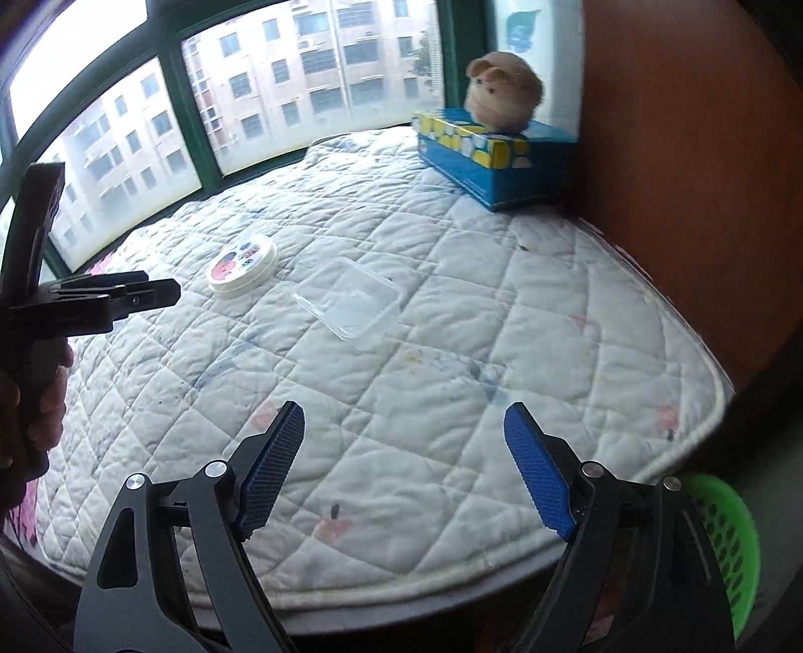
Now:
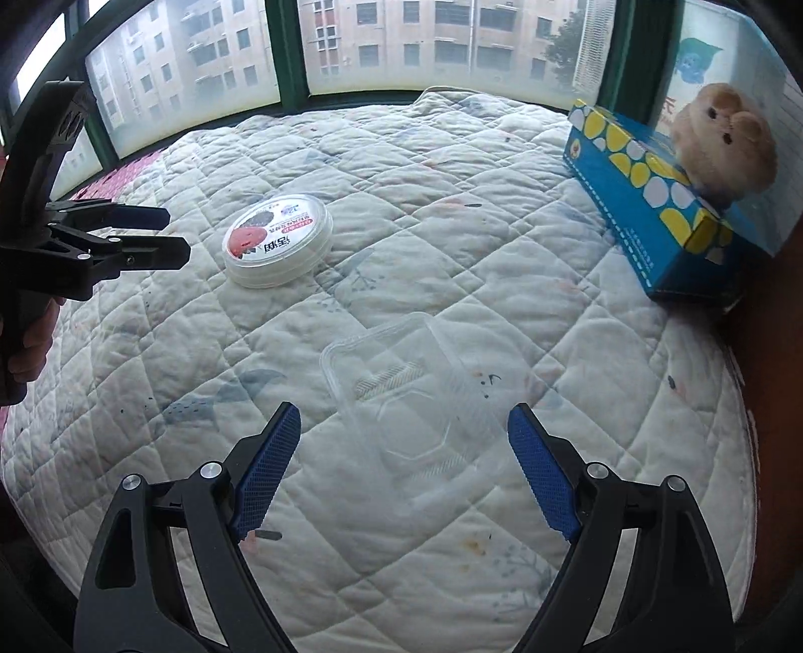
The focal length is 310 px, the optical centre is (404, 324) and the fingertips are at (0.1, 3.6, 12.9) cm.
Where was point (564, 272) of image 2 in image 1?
[425, 220]
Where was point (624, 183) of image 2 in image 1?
[450, 152]
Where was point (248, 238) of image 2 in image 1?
[224, 268]
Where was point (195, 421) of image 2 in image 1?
[222, 372]
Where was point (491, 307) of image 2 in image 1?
[383, 251]
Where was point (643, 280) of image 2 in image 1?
[484, 204]
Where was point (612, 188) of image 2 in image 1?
[447, 159]
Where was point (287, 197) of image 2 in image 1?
[240, 241]
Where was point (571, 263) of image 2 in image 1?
[430, 214]
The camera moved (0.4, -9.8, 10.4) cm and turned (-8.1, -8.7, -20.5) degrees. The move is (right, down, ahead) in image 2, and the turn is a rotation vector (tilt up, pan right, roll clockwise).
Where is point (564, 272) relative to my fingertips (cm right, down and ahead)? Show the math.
Match in image 1: (425, 220)
Lens distortion: significant, but it mostly cancels in the depth
Without the rotation = (425, 220) rotated by (8.1, 8.7, 20.5) degrees = (522, 189)
Shift in y = 189 − 272 = -83 px
Pixels from centre = 189 − 324 = -135 px
Depth = (focal length × move down − pixels from centre × move ahead) / shift = (310 × (-9.8) − (-135) × 10.4) / (-83) = (-3038 − (-1404)) / (-83) = -1634 / (-83) = 19.7 cm
Right of the camera ≈ 11.4 cm
Down from the camera ≈ -3.7 cm
From the fingertips = (right, down, depth) − fingertips = (11.4, -3.7, 19.7) − (0.1, 3.6, 12.9) = (11.3, -7.3, 6.8) cm
Would the fingertips close on that exact spot? no
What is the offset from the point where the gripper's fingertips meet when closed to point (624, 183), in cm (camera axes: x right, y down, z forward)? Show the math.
Match in image 1: (450, 152)
Lens distortion: too large to triangulate
Depth ≈ 18.9 cm
Right of the camera ≈ 18.3 cm
Down from the camera ≈ -11.8 cm
From the fingertips = (right, down, depth) − fingertips = (18.3, -11.8, 18.9) − (0.1, 3.6, 12.9) = (18.2, -15.4, 6.0) cm
Would the fingertips close on that exact spot? no
